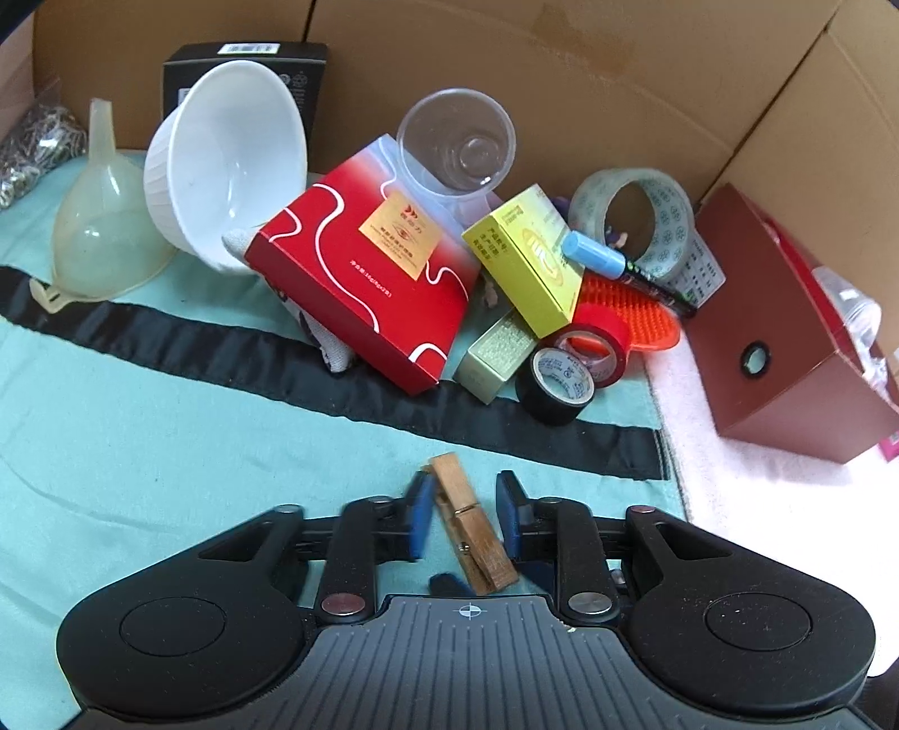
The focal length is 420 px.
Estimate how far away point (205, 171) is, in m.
0.172
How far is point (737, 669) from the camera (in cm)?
4.0
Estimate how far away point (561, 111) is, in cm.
24.7
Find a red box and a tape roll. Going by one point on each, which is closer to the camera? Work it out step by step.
Red box: at (400, 323), depth ≈ 18.1 cm
Tape roll: at (554, 386), depth ≈ 22.0 cm
Depths: 18.1 < 22.0
Closer to the camera: red box
